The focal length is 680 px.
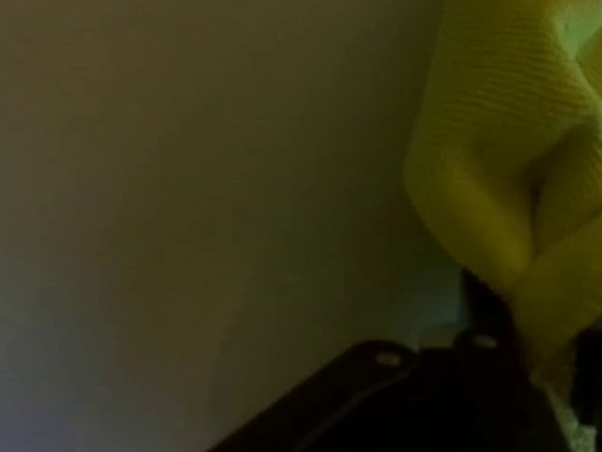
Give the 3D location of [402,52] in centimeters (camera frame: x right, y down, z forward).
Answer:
(2.7, -4.6, 17.7)

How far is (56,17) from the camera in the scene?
0.152m

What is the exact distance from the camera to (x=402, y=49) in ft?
0.582

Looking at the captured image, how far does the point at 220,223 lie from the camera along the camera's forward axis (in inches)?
6.72

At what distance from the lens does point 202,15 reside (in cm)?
16.1

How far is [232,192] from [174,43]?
37 mm

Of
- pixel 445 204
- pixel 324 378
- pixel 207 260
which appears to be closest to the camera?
pixel 324 378

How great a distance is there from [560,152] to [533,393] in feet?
0.205

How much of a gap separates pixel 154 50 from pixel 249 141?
29 millimetres

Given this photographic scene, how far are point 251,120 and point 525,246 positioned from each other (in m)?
0.072

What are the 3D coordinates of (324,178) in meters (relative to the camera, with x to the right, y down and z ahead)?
(0.006, -0.012, 0.177)

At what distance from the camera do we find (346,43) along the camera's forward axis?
172 millimetres

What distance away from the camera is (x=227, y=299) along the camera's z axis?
0.574ft

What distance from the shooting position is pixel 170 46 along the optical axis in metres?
0.160

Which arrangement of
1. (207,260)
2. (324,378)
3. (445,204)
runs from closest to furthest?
(324,378) → (445,204) → (207,260)

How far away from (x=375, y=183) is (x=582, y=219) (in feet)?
0.195

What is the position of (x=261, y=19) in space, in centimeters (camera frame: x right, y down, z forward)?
(-0.9, -4.9, 16.5)

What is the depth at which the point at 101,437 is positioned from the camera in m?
0.173

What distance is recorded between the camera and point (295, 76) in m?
0.170

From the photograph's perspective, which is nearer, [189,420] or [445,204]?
[445,204]

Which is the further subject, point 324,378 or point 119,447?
point 119,447

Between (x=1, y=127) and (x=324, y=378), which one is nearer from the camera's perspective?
(x=324, y=378)
